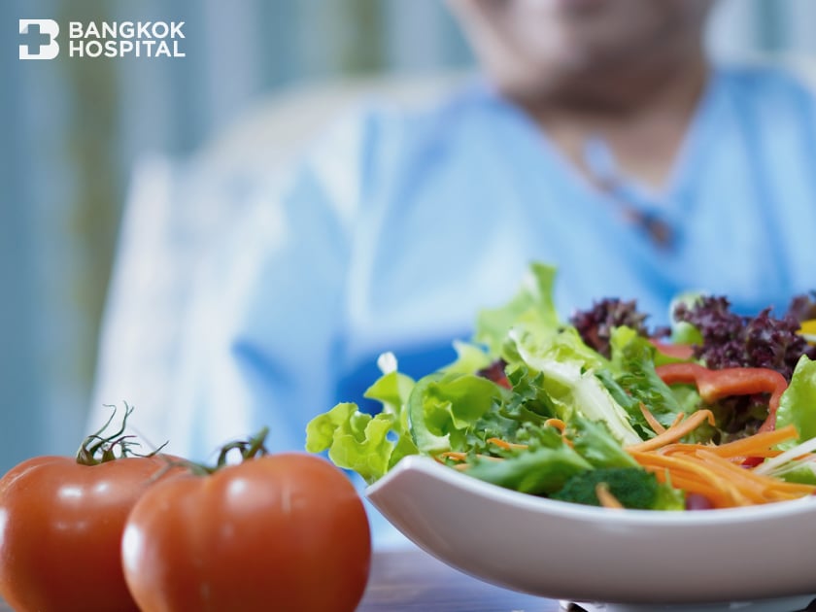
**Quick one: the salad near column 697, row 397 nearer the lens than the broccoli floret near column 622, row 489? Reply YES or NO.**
NO

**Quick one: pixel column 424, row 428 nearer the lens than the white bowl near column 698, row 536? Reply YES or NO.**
NO

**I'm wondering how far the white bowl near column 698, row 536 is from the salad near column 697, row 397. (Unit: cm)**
14.9

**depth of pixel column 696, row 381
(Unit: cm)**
62.8

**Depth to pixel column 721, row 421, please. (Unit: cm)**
61.8

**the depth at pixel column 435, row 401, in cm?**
58.9

